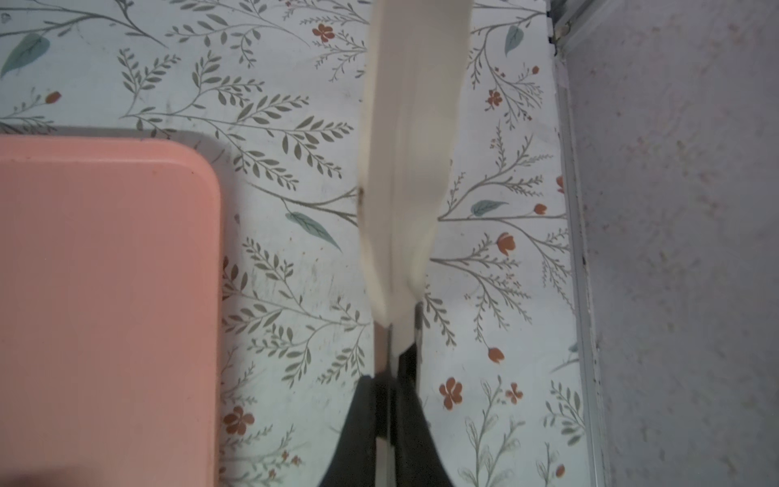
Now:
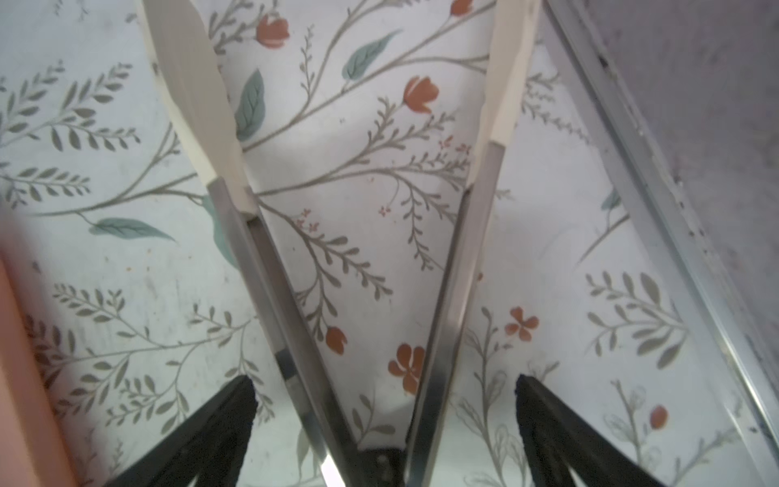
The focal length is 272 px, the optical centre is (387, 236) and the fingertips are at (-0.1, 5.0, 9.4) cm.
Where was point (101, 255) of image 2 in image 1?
[287, 234]
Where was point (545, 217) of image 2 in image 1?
[542, 341]
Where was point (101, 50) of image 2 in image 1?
[337, 107]
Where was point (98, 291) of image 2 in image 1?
[276, 257]
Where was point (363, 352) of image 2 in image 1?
[429, 372]
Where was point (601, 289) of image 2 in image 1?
[556, 391]
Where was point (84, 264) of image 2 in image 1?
[273, 234]
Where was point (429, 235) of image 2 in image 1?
[485, 322]
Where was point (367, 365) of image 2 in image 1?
[428, 380]
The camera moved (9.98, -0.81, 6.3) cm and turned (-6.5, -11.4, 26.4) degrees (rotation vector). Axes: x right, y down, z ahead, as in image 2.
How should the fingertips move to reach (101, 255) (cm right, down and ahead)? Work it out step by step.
Same point in image 1: (287, 234)
Lens distortion: small
With the camera's turn undone = (287, 234) rotated by (6.5, 11.4, -26.4) degrees = (345, 236)
Parallax in x = 345 - 101 = 244 px
Pixels from centre = 345 - 387 = -42 px
Depth = (focal length * move right - pixels from centre * move ahead) / parallax = (272 * 9.98 - (-42) * 6.3) / 244 = (2714.56 - (-264.6)) / 244 = 2979.16 / 244 = 12.2 cm
Right of the camera = (x - centre x) * depth / focal length = (101 - 387) * 12.2 / 272 = -12.8 cm
Down from the camera = (y - centre y) * depth / focal length = (255 - 236) * 12.2 / 272 = 0.9 cm
Offset = (right, down, depth) - fingertips = (-12.8, 0.9, 12.2) - (-0.1, 5.0, 9.4) = (-12.7, -4.1, 2.8) cm
Would the fingertips close on that exact spot? no
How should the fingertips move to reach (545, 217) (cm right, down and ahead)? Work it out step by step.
Same point in image 1: (542, 341)
Lens distortion: small
With the camera's turn undone = (542, 341) rotated by (6.5, 11.4, -26.4) degrees = (647, 219)
Parallax in x = 647 - 545 = 102 px
Pixels from centre = 647 - 387 = 260 px
Depth = (focal length * move right - pixels from centre * move ahead) / parallax = (272 * 9.98 - 260 * 6.3) / 102 = (2714.56 - 1638) / 102 = 1076.56 / 102 = 10.6 cm
Right of the camera = (x - centre x) * depth / focal length = (545 - 387) * 10.6 / 272 = 6.2 cm
Down from the camera = (y - centre y) * depth / focal length = (217 - 236) * 10.6 / 272 = -0.7 cm
Offset = (right, down, depth) - fingertips = (6.2, -0.7, 10.6) - (-0.1, 5.0, 9.4) = (6.3, -5.7, 1.2) cm
Would the fingertips close on that exact spot? no
